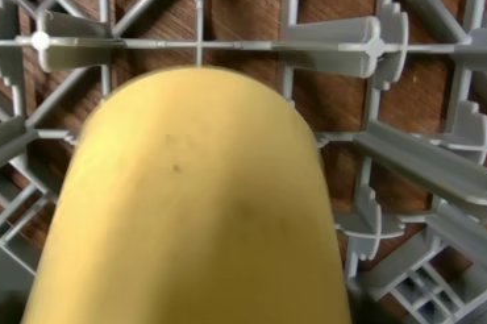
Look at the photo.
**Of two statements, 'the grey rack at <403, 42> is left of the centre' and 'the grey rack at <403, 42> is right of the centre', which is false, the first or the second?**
the first

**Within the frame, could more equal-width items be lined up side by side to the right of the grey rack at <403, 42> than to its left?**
no

